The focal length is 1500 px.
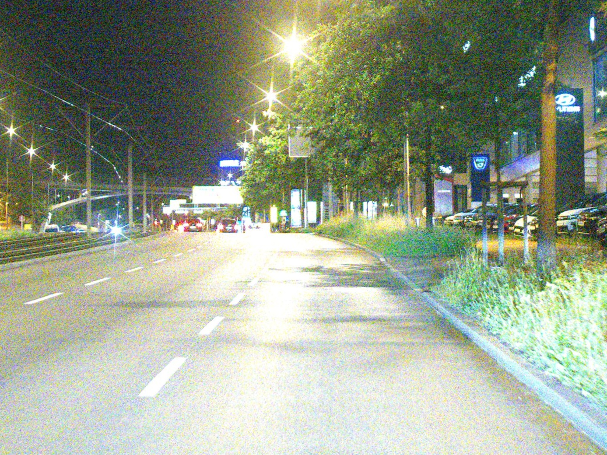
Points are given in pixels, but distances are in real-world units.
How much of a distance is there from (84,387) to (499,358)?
4.68 meters

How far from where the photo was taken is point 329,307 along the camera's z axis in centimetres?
2259

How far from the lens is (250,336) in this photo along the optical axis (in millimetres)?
17537

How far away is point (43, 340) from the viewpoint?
669 inches

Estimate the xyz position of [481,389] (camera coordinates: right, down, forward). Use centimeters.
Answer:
(149, 135, 1258)

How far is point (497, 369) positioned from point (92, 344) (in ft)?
15.3

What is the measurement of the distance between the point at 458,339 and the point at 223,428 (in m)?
7.51

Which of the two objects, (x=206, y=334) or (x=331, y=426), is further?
(x=206, y=334)

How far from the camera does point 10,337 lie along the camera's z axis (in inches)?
672

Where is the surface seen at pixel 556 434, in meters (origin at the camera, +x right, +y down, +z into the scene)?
(1.70, 1.38, 10.04)

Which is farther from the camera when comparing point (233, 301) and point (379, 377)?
point (233, 301)

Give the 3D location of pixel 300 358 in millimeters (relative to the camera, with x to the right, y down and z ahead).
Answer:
(-26, 1299, 14956)

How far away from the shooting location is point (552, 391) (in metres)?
12.1

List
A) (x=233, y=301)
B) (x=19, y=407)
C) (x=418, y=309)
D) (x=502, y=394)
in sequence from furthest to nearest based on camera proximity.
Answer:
(x=233, y=301), (x=418, y=309), (x=502, y=394), (x=19, y=407)

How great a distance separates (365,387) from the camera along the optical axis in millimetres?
12715

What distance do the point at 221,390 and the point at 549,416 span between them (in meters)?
2.82

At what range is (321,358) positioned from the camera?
15000 mm

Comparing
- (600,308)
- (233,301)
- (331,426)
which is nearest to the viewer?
(331,426)

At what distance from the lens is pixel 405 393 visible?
12.2m

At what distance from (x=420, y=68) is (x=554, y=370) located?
102ft

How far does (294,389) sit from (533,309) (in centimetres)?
646

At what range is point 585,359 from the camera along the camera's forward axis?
41.1 feet

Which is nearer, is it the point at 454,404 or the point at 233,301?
the point at 454,404
